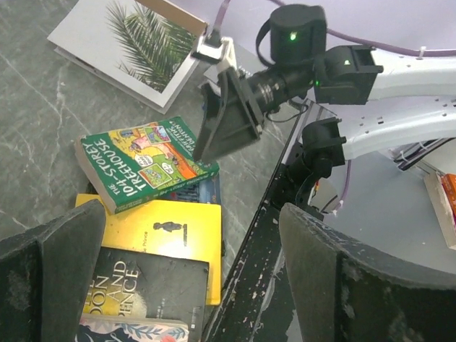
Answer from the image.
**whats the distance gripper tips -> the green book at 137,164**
Something like 34.0 centimetres.

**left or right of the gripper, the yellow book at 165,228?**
That's left.

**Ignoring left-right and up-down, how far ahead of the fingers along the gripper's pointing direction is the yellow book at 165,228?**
Around 14.4 centimetres forward.

